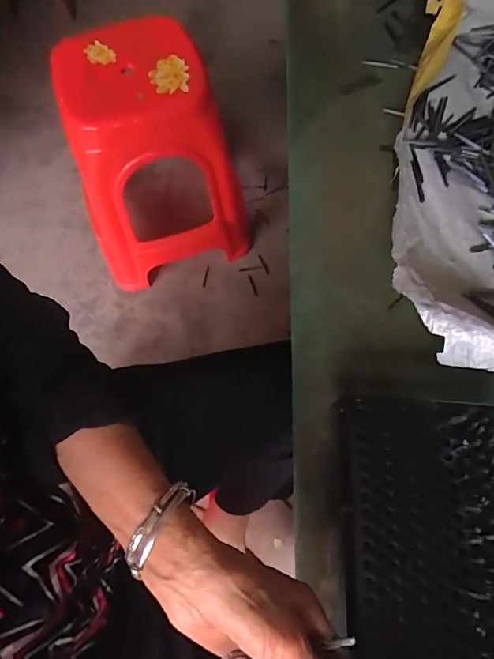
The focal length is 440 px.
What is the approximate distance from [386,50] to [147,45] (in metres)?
0.512

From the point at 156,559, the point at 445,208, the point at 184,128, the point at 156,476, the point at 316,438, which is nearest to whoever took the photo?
the point at 156,559

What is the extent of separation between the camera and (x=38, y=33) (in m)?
1.692

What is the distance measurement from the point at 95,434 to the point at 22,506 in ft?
0.336

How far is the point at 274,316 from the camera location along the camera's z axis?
3.858ft

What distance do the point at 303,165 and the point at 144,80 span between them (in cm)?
49.9

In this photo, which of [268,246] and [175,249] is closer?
[175,249]

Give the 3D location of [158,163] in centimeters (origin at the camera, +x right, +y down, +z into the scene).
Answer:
(-28.4, -52.9, 140.8)

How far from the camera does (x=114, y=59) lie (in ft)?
2.999

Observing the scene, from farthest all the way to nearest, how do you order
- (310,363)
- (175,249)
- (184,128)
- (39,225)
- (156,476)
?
(39,225) → (175,249) → (184,128) → (310,363) → (156,476)

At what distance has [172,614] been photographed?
26.3 cm

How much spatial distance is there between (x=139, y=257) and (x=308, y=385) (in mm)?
777

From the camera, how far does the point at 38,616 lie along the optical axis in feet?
1.041

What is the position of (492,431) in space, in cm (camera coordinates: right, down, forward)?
(20.0, 8.3, 35.9)

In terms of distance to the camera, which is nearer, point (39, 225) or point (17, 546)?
point (17, 546)

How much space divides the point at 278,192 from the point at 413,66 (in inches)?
27.69

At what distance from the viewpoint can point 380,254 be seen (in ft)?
1.665

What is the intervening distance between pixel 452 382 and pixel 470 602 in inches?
7.48

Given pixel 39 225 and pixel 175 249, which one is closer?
pixel 175 249

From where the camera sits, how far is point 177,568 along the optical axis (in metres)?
0.259

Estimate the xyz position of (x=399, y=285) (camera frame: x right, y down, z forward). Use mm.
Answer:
(152, -44, 439)

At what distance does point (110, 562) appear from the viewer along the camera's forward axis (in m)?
0.401

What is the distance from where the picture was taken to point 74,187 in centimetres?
141.9
